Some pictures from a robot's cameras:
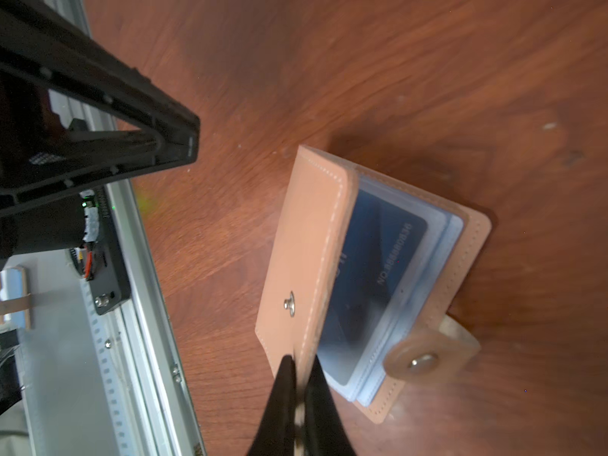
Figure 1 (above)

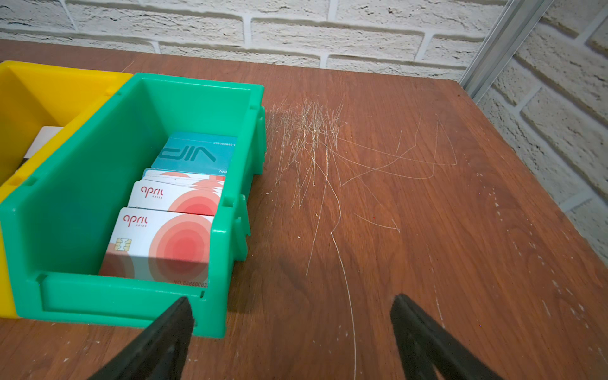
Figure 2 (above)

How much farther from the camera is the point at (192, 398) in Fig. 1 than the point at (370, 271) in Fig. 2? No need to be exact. 32 mm
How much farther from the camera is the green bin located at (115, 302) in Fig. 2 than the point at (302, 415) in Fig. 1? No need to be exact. 38 mm
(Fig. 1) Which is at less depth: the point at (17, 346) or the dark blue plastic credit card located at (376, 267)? the dark blue plastic credit card located at (376, 267)
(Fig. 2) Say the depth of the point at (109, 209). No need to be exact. approximately 164 mm
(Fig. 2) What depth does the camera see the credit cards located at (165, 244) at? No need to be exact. approximately 156 mm
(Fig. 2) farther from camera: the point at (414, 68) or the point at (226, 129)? the point at (414, 68)
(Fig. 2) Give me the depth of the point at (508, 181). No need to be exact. approximately 254 mm
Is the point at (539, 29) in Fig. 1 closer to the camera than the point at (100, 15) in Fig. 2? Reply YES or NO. YES
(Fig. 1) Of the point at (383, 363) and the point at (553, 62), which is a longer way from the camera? the point at (383, 363)
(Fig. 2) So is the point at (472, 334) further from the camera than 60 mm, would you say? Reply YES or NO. YES
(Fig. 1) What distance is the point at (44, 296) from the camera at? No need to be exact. approximately 417 mm
